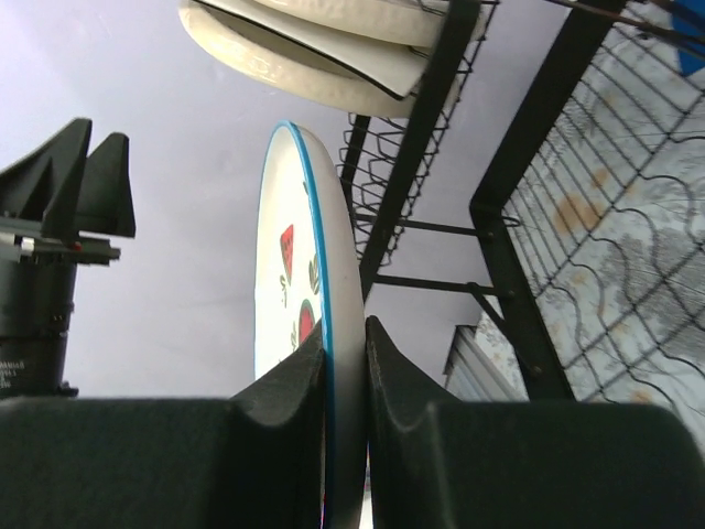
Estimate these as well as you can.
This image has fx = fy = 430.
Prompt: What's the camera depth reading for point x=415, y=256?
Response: 26.0 inches

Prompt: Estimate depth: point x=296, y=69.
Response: 9.9 inches

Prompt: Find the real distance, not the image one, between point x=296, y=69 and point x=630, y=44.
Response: 14.2 inches

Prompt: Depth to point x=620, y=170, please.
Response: 16.3 inches

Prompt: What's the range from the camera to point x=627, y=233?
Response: 15.7 inches

